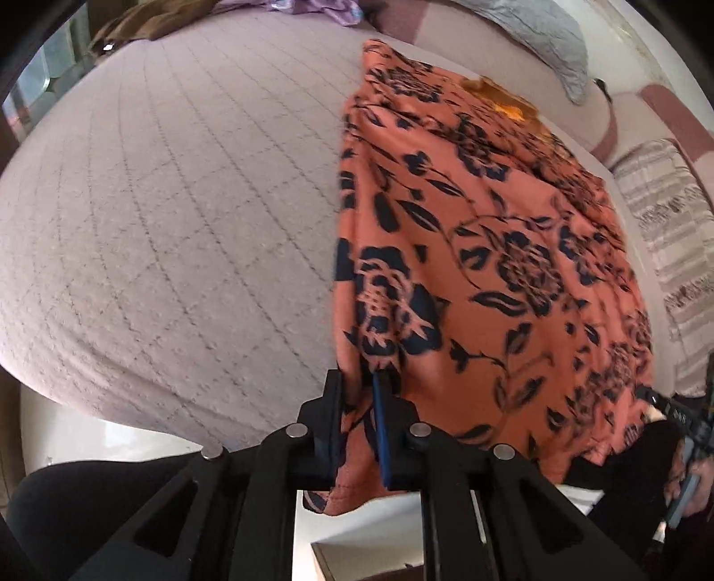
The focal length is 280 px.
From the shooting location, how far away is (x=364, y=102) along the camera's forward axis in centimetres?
20.8

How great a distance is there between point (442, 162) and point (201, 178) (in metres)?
0.182

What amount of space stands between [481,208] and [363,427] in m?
0.170

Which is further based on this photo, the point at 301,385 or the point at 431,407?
the point at 301,385

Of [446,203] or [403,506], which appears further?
[446,203]

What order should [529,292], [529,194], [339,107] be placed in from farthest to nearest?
[339,107], [529,194], [529,292]

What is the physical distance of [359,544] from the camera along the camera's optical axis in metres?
0.116

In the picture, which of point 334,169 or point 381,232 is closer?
point 381,232

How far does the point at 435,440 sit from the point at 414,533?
4.62 inches

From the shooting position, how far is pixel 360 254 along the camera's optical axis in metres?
0.135

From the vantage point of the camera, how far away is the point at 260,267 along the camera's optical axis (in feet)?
0.516

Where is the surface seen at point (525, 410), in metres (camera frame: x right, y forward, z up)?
(0.095, 0.125, -0.057)

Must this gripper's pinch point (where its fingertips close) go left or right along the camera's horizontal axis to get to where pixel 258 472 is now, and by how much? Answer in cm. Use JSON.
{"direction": "left", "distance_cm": 2.4}

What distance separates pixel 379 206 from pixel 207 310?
0.115m

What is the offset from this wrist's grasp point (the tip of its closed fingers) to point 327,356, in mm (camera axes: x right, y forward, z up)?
(-16, 27, 6)

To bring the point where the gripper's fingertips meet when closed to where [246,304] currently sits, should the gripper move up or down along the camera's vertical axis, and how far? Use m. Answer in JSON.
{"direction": "up", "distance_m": 0.037}

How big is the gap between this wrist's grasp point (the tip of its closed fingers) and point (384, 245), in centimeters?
6.8

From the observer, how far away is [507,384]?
0.421 ft

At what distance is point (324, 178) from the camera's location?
190 millimetres

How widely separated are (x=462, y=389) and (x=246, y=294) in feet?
0.418

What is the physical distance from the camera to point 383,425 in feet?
0.255

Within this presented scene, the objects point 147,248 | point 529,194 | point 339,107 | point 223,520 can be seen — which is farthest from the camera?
point 339,107

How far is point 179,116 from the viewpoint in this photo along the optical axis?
0.171 metres

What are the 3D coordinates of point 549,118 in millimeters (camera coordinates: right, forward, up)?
(513, 460, 501)

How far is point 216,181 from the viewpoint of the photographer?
16.1 cm

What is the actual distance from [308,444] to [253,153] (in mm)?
200

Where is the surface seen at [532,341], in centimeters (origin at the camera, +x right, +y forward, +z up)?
(10.8, 14.3, -2.1)
